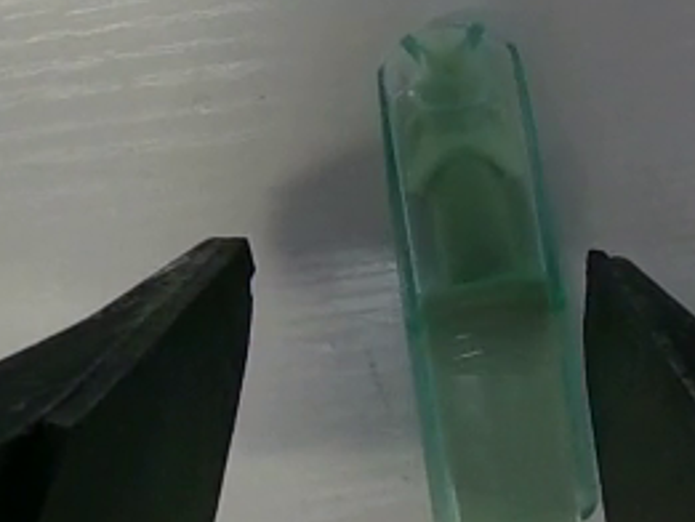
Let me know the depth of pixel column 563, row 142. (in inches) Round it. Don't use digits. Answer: Six inches
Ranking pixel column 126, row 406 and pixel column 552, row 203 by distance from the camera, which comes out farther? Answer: Pixel column 552, row 203
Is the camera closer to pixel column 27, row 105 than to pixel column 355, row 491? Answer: Yes
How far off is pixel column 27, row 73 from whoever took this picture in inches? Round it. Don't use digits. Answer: Six inches
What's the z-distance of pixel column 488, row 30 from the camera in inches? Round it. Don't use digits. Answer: Six inches
